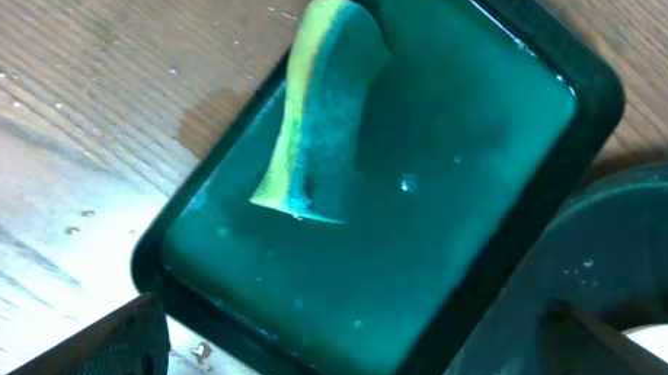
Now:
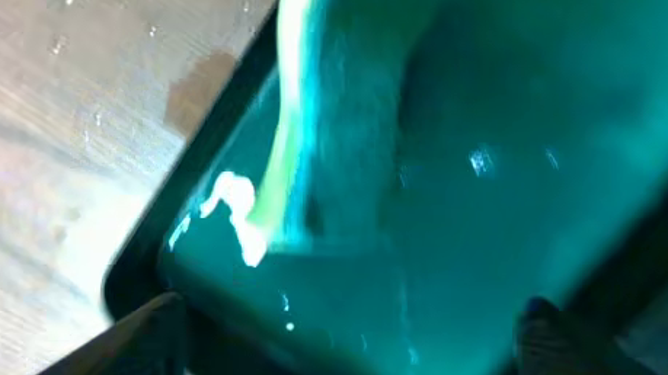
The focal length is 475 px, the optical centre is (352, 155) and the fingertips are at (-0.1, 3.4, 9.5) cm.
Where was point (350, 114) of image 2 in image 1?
[332, 125]
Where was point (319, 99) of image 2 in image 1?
[314, 113]
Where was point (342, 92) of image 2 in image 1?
[328, 111]
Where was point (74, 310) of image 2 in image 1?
[69, 301]
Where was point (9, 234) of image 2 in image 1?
[20, 233]
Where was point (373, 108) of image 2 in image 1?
[346, 124]
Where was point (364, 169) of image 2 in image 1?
[338, 164]
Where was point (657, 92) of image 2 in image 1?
[512, 130]
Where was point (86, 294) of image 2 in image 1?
[81, 285]
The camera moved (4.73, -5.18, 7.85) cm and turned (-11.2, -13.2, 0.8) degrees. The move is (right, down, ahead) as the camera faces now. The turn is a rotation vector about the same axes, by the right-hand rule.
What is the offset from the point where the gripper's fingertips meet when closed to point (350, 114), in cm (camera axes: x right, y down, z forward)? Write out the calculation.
In image 1: (332, 125)
Lens distortion: small
Corrected for the turn = (332, 125) rotated by (11.2, 13.2, -0.8) degrees = (443, 27)
Parallax in x = 443 - 350 = 93 px
Pixels from centre = 443 - 352 = 91 px
Depth = (focal length * move right - pixels from centre * move ahead) / parallax = (475 * 4.73 - 91 * 7.85) / 93 = (2246.75 - 714.35) / 93 = 1532.4 / 93 = 16.5 cm
Right of the camera = (x - centre x) * depth / focal length = (350 - 352) * 16.5 / 475 = -0.1 cm
Down from the camera = (y - centre y) * depth / focal length = (114 - 155) * 16.5 / 475 = -1.4 cm
Offset = (right, down, depth) - fingertips = (-0.1, -1.4, 16.5) - (-0.1, 3.4, 9.5) = (0.0, -4.8, 7.0) cm
Between the fingers? no
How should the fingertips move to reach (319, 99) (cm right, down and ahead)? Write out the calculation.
In image 1: (314, 113)
Lens distortion: small
Corrected for the turn = (314, 113) rotated by (11.2, 13.2, -0.8) degrees = (424, 15)
Parallax in x = 424 - 319 = 105 px
Pixels from centre = 424 - 352 = 72 px
Depth = (focal length * move right - pixels from centre * move ahead) / parallax = (475 * 4.73 - 72 * 7.85) / 105 = (2246.75 - 565.2) / 105 = 1681.55 / 105 = 16.0 cm
Right of the camera = (x - centre x) * depth / focal length = (319 - 352) * 16.0 / 475 = -1.1 cm
Down from the camera = (y - centre y) * depth / focal length = (99 - 155) * 16.0 / 475 = -1.9 cm
Offset = (right, down, depth) - fingertips = (-1.1, -1.9, 16.0) - (-0.1, 3.4, 9.5) = (-1.0, -5.3, 6.5) cm
Between the fingers? no
